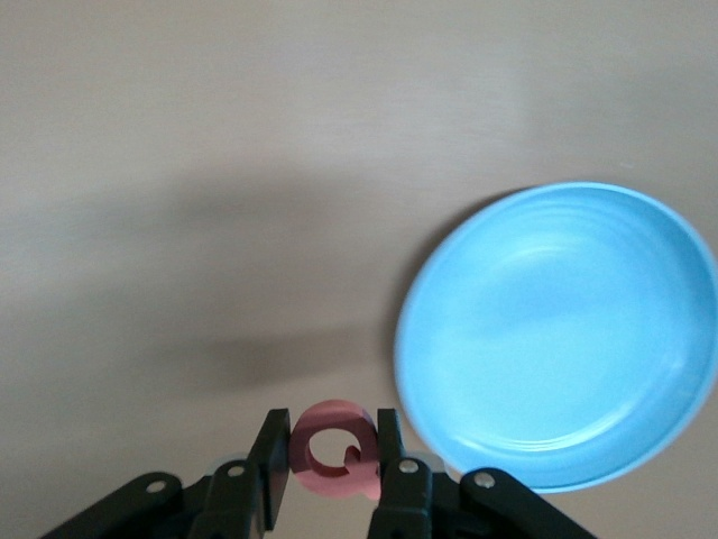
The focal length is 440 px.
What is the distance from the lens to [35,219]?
251mm

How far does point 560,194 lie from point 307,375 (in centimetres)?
18.7

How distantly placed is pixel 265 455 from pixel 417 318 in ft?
0.484

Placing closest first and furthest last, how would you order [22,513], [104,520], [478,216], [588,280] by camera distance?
[104,520] < [478,216] < [588,280] < [22,513]

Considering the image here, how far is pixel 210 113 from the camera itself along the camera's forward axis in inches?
9.56

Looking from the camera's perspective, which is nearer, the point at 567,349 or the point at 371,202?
the point at 371,202

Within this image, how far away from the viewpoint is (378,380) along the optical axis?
0.282m

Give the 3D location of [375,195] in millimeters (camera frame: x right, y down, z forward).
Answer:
(8, -44, 256)

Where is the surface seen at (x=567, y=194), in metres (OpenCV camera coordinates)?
(0.116, -0.043, 0.244)

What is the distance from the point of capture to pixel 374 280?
267 millimetres

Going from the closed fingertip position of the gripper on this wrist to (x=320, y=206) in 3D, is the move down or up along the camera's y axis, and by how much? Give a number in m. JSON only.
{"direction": "up", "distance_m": 0.098}

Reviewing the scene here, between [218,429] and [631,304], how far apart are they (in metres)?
0.278

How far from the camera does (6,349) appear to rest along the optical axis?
267 mm

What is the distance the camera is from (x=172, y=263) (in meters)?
0.260

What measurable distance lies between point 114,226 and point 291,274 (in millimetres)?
107

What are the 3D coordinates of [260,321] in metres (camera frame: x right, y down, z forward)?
(-0.063, 0.031, 0.270)

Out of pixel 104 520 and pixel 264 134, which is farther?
pixel 264 134

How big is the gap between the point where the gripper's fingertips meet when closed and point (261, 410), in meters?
0.135

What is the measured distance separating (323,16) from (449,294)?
6.78 inches

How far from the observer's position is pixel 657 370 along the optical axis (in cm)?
27.8

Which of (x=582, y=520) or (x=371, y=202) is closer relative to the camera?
(x=371, y=202)

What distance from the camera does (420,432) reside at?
266mm

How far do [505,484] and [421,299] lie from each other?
0.151 m

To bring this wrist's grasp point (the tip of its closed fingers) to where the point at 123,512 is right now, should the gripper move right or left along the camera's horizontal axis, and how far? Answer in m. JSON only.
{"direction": "left", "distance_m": 0.043}

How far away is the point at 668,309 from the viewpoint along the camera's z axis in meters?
0.269

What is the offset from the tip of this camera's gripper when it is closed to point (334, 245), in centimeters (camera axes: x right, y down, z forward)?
(-0.5, -7.5, 9.8)

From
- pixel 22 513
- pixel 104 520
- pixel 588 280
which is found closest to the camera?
pixel 104 520
